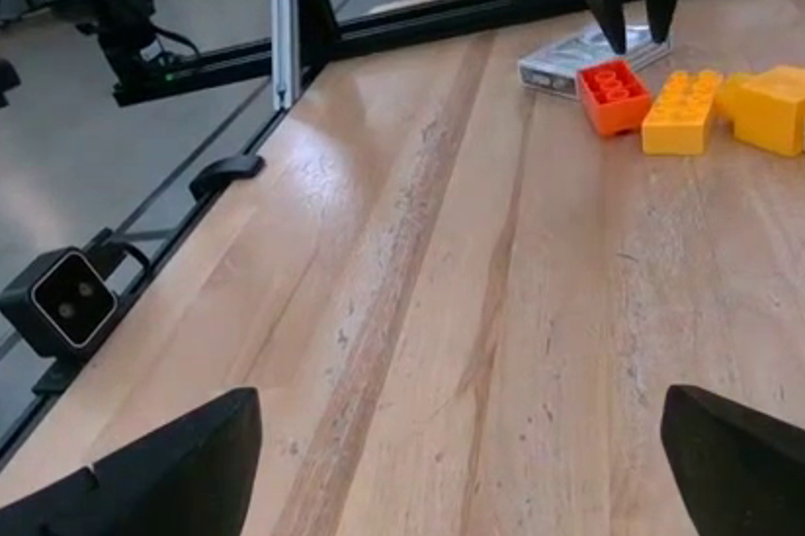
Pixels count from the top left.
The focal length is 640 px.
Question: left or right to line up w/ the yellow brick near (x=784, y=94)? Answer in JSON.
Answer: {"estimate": "right"}

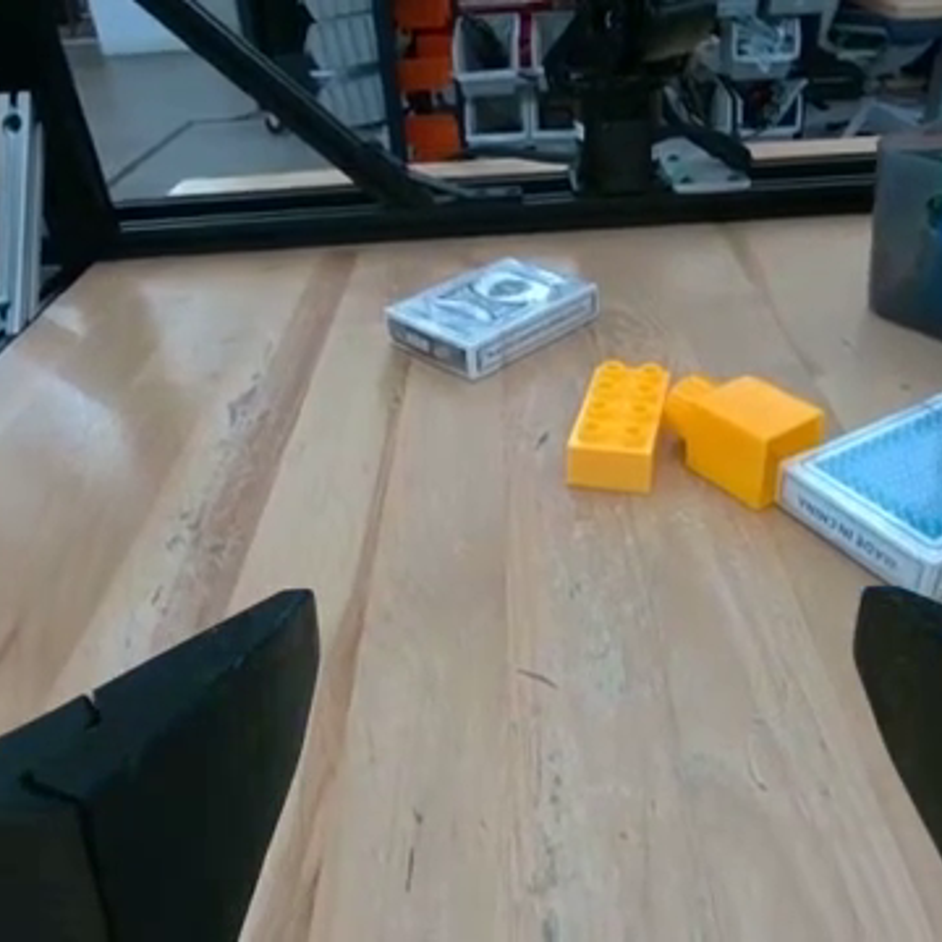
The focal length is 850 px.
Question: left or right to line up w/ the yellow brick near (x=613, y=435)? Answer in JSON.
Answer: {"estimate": "right"}

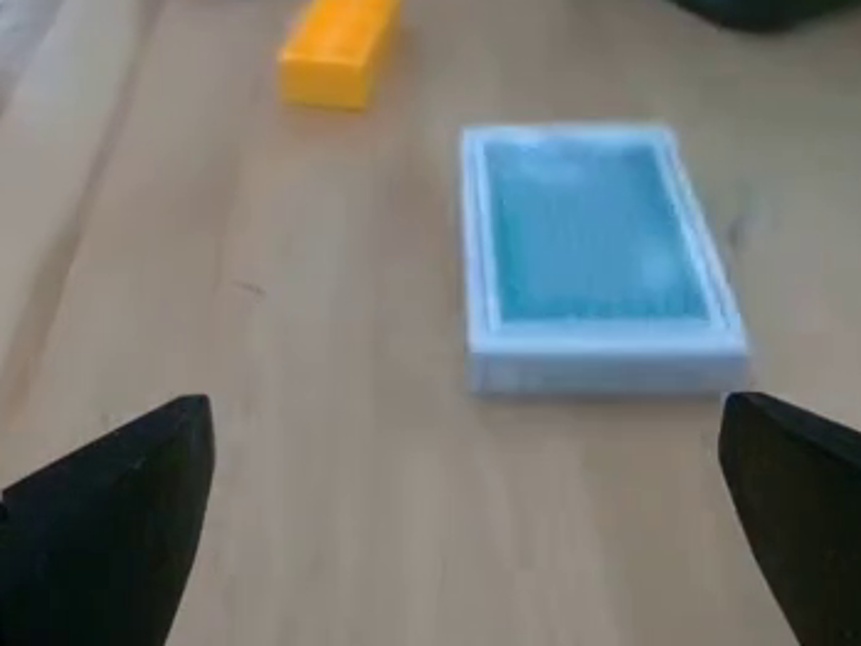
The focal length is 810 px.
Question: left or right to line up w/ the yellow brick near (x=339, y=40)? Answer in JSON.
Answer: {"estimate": "left"}

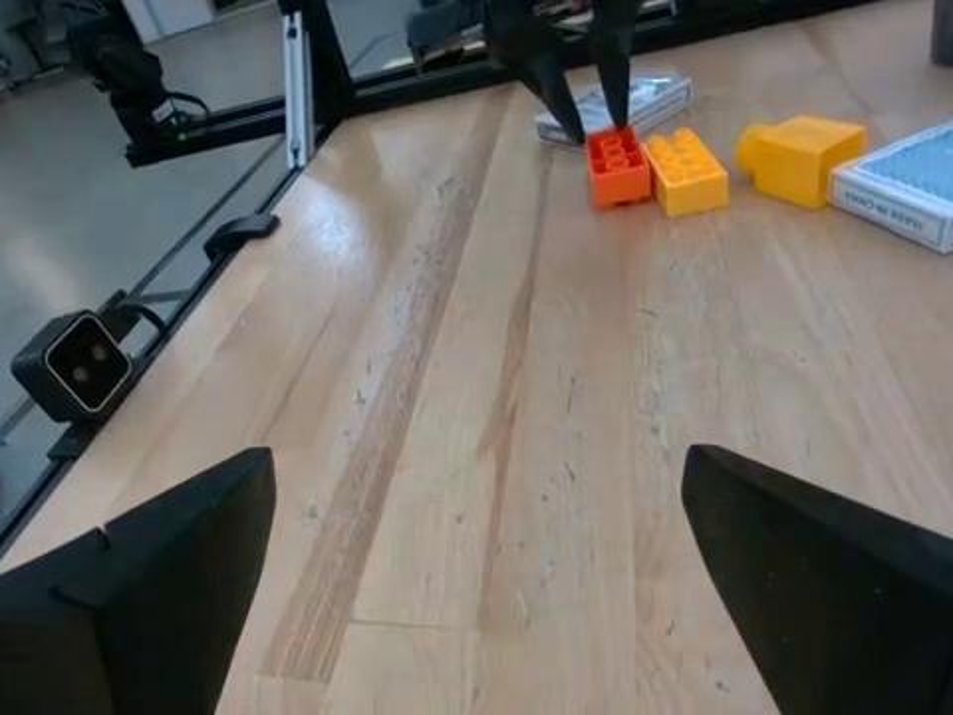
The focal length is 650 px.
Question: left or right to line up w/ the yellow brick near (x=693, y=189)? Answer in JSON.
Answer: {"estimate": "right"}

